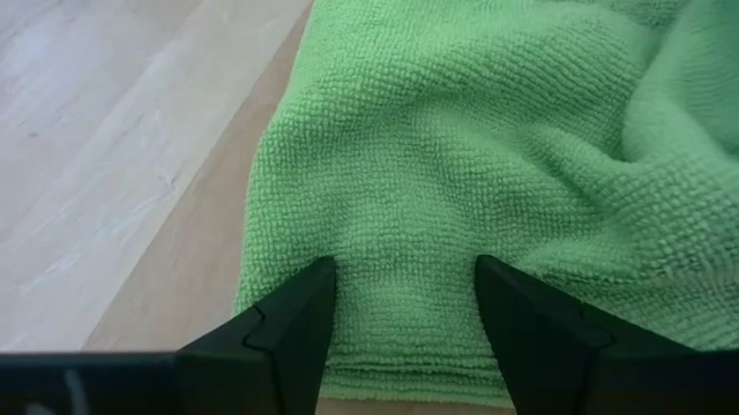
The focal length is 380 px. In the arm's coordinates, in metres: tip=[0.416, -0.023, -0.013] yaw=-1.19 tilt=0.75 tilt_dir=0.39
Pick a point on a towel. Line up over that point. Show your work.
Towel: at (485, 161)
Where the gripper would land: (407, 276)
Gap right in the picture ~ 0.023 m
Gap up in the picture ~ 0.030 m
Picture right, in the arm's axes = (cos(yaw), sin(yaw)) = (cos(-1.19), sin(-1.19)) = (0.372, -0.928)
Picture up, in the arm's axes = (-sin(yaw), cos(yaw)) = (0.928, 0.372)
Move = gap right * picture right + gap up * picture up = 0.023 * (0.372, -0.928) + 0.030 * (0.928, 0.372) = (0.036, -0.010) m
New position = tip + move = (0.416, -0.023) + (0.036, -0.010) = (0.452, -0.033) m
Length of the move = sqrt(0.036**2 + (-0.010)**2) = 0.037 m
Lined up before moving (within 0.02 m)? 0.037 >= 0.02, so no
